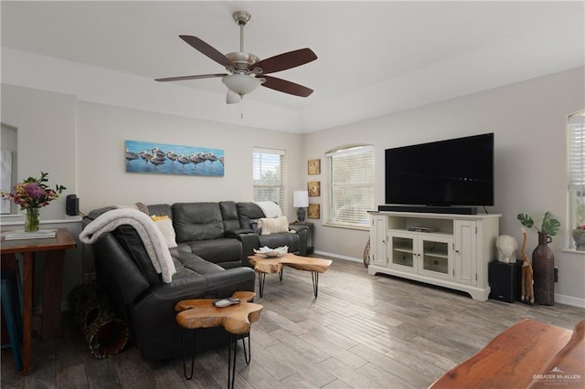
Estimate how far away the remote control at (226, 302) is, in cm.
202.3
